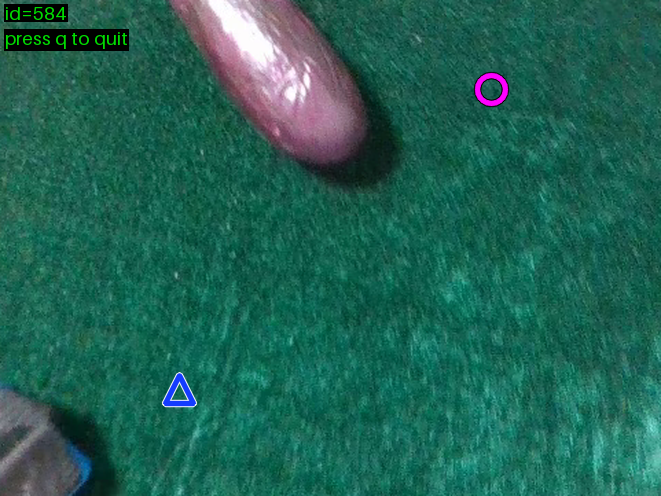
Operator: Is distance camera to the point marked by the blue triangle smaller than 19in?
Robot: Yes.
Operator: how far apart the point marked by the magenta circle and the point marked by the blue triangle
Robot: 7.1in.
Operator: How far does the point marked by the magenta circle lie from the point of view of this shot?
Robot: 13.9in.
